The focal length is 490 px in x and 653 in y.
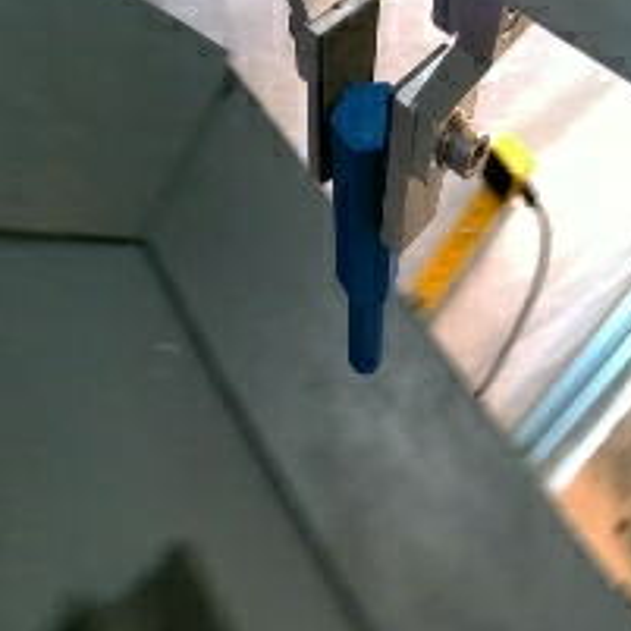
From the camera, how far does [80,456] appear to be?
371 mm

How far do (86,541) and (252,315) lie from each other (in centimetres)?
24.9

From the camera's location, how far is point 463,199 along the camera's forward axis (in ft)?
1.945

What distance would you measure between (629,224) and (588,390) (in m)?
0.146

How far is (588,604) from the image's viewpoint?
44.7 centimetres

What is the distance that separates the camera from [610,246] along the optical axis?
20.94 inches

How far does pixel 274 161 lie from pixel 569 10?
57.1 centimetres

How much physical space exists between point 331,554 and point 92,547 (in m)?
0.210

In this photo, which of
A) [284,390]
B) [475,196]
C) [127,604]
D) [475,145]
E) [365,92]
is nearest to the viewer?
[475,145]

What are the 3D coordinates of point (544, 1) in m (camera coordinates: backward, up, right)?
(-0.063, 0.032, 0.031)

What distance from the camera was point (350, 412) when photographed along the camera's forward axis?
0.506 meters

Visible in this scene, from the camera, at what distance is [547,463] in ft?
1.763

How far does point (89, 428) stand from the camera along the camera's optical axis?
0.390m

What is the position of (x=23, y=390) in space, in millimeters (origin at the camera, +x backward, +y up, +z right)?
(-373, -41, -215)

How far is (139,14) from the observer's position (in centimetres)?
53.0

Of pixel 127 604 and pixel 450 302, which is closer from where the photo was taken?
pixel 127 604

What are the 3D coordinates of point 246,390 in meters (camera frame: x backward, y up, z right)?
(-0.514, -0.058, -0.070)

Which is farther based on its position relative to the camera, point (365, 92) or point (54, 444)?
point (54, 444)

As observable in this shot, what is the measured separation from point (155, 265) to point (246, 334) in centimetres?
12.6

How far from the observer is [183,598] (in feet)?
1.075

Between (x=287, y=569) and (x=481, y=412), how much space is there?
231 millimetres

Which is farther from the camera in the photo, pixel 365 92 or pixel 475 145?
pixel 365 92

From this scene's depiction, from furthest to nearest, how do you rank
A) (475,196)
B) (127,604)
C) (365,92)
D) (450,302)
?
1. (450,302)
2. (475,196)
3. (127,604)
4. (365,92)
